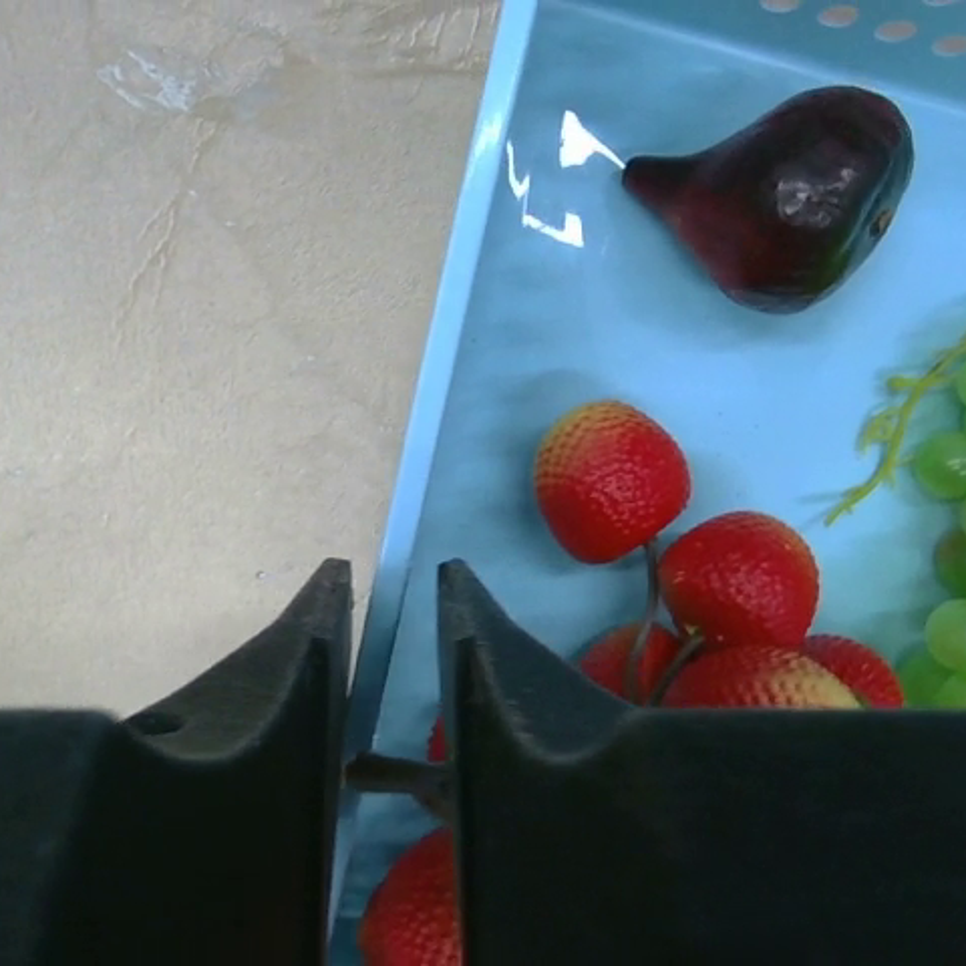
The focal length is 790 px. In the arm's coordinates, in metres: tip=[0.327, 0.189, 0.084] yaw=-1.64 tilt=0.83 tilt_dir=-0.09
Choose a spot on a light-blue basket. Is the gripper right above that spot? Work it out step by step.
Light-blue basket: pixel (574, 302)
Going straight down, the gripper lands at: (395, 577)
Error right in the image ≈ 0.050 m
Error up in the image ≈ 0.064 m
Image right, in the arm's axes = (cos(yaw), sin(yaw)) = (cos(-1.64), sin(-1.64)) = (-0.069, -0.998)
Image up, in the arm's axes = (-sin(yaw), cos(yaw)) = (0.998, -0.069)
Move = error right · image right + error up · image up = 0.050 · (-0.069, -0.998) + 0.064 · (0.998, -0.069) = (0.060, -0.054) m
Goal = tip + move = (0.327, 0.189) + (0.060, -0.054) = (0.387, 0.135) m
Distance to move = √(0.060² + (-0.054)²) = 0.081 m
Lined up (within 0.02 m)? 0.081 ≥ 0.02, so no
